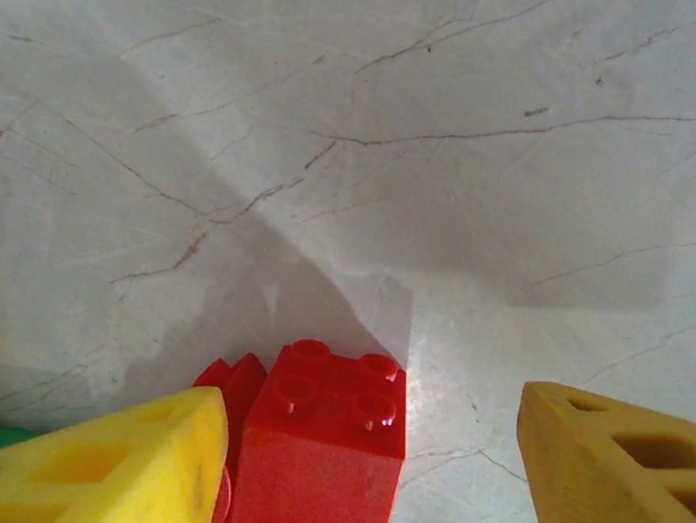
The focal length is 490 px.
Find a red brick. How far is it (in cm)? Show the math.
Pixel: (326, 436)
Edge pixels: (243, 427), (404, 452)
Size in pixels = √((404 - 243)² + (452 - 427)²) = 163 px
Actual size ≈ 3.1 cm
Distance from the camera = focal length · actual size / size in pixels = 490 · 3.1 / 163 = 9.3 cm
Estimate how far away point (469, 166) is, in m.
0.108
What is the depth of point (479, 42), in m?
0.101
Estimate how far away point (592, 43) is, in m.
0.099
